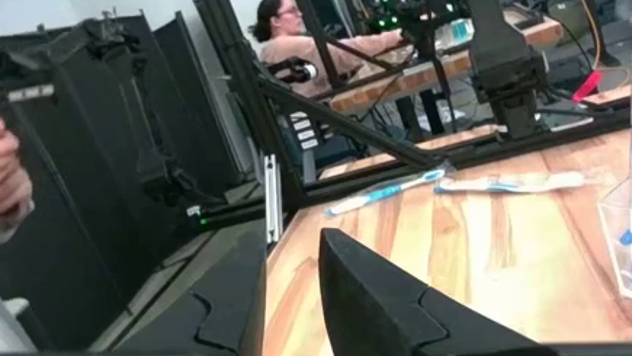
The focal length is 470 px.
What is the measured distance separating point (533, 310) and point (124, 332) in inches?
107.57

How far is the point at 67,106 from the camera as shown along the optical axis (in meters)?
2.688

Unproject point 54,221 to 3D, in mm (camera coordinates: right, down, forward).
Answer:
(-1439, 241, 2438)

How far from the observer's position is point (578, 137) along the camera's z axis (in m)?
0.681

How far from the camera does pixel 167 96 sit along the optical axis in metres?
3.445

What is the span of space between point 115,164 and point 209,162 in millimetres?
752

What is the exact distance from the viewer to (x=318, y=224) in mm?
738

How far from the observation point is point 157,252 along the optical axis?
3.185 m

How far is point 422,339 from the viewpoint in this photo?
0.062m

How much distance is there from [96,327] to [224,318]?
2910mm

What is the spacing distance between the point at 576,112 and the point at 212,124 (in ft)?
9.930

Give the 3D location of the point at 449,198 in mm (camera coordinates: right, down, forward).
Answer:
(175, 27, 658)

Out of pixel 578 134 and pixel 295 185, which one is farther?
pixel 295 185

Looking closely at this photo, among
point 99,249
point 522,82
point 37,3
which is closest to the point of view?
point 522,82

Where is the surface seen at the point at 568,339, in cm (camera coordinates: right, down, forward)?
(18.0, 11.6, 36.5)

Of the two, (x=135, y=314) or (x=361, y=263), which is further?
(x=135, y=314)

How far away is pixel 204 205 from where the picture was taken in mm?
913

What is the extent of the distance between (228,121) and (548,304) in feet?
10.681

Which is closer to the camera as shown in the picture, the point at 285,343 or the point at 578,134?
the point at 285,343

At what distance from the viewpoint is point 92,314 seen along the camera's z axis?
2.558 meters

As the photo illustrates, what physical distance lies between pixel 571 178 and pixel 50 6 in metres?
3.889

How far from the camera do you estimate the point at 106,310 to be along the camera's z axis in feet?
8.707

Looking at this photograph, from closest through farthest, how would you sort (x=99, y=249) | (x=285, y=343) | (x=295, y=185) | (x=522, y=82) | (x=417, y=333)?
(x=417, y=333) → (x=285, y=343) → (x=522, y=82) → (x=295, y=185) → (x=99, y=249)
